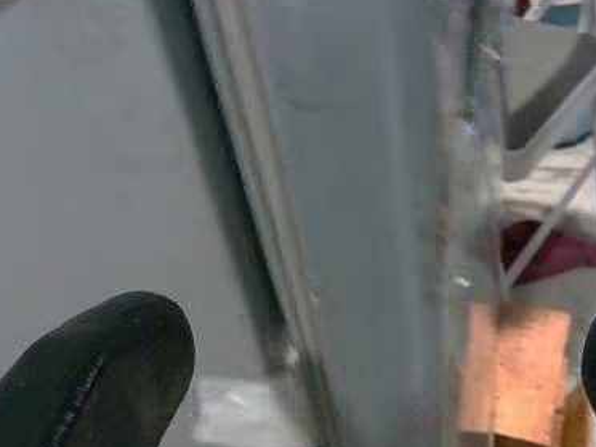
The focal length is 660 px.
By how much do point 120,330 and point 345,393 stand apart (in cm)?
10.0

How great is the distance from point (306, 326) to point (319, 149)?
5.0cm

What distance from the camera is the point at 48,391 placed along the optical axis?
0.224 ft

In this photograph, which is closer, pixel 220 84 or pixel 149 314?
pixel 149 314

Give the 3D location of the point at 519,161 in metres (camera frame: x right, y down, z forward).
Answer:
(0.266, -0.075, 0.777)

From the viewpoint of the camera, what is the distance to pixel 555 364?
2.465ft

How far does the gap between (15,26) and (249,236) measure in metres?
0.06

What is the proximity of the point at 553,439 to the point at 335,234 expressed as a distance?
669mm

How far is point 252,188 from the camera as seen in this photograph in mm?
137

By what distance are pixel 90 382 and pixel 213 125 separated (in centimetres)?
7.2

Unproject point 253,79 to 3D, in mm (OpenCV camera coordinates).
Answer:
(-7, -25, 118)

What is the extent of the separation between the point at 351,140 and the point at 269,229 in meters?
0.03

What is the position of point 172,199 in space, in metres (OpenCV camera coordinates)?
(-0.027, -0.005, 0.146)

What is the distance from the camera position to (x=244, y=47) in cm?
11.5

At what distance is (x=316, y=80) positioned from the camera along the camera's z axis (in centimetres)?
11.8

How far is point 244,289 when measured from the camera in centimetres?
15.7

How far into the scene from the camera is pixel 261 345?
168 millimetres

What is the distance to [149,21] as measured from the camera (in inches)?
4.84

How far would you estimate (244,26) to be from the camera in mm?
113
